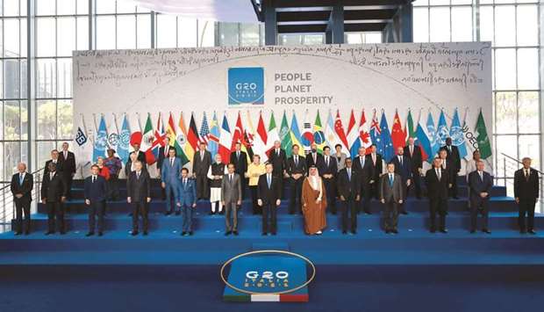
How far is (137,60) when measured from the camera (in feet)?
40.9

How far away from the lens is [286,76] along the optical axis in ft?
39.9

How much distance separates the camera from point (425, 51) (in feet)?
39.4

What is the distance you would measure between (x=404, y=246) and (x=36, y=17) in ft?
52.0

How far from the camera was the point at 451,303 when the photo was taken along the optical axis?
20.6 feet

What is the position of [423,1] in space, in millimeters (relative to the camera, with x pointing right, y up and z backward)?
(5612, 5726, -16469)

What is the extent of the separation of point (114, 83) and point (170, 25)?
5.11 m

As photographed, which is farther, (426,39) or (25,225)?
(426,39)

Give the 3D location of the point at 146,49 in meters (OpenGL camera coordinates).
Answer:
(-3.53, 3.00, -12.55)

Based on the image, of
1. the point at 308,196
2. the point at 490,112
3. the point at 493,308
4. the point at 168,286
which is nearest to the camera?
the point at 493,308

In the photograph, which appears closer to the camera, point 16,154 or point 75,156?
point 75,156

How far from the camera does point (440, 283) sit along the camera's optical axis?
291 inches

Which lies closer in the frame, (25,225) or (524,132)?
(25,225)

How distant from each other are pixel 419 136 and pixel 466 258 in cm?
462

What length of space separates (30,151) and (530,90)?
1840 cm

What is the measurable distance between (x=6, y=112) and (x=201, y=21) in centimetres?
809

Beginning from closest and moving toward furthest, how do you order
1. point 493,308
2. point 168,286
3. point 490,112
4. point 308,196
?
1. point 493,308
2. point 168,286
3. point 308,196
4. point 490,112

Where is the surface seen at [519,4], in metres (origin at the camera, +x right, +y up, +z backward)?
(9.04, 5.51, -16.20)

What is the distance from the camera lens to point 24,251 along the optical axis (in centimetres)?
895

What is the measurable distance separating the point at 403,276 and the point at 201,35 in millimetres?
12197

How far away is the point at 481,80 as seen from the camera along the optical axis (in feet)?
39.1

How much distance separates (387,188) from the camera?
9.25 m

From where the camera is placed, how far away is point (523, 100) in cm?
1600
